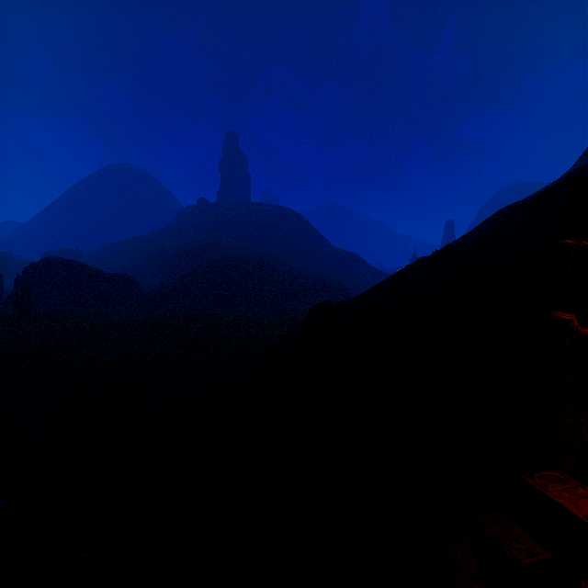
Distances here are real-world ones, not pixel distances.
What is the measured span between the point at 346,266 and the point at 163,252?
38.2 metres

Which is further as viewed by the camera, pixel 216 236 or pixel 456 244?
pixel 216 236

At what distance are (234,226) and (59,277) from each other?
4243cm

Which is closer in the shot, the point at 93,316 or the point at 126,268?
the point at 93,316

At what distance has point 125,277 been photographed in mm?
32719

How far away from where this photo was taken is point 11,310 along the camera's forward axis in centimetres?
2566

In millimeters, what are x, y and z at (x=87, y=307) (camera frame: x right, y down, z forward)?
(-20466, 1322, 29172)

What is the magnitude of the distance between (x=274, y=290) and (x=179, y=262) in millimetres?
19858

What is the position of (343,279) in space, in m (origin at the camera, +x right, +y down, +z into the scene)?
(9.32, -2.70, 55.75)

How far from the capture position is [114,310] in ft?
91.7

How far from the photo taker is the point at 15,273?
2309 inches

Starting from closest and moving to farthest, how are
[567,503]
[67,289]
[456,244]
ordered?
[567,503] < [456,244] < [67,289]

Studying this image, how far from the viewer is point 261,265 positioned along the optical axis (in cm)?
4431

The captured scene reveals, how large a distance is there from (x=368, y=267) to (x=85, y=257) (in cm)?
7301

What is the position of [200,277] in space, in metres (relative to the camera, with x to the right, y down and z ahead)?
(-11.85, -2.04, 37.38)

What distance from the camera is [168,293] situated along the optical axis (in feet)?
109

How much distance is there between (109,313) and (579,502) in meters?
28.5

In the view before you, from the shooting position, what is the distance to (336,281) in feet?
155

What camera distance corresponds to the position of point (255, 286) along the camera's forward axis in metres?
38.9

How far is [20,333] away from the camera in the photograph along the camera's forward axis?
17.0 m

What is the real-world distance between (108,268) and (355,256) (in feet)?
180

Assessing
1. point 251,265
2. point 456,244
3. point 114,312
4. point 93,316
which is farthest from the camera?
point 251,265
